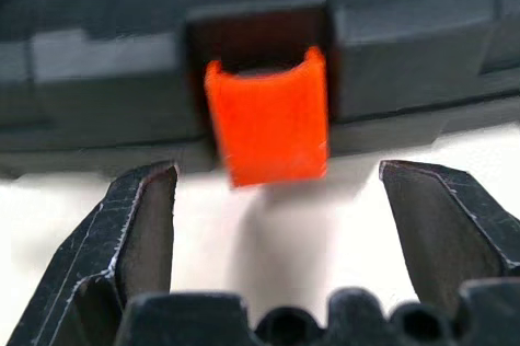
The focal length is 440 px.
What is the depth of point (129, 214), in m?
0.07
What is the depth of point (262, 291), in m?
0.13
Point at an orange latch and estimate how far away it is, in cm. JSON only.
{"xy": [269, 116], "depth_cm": 10.2}
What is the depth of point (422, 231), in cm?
8.7
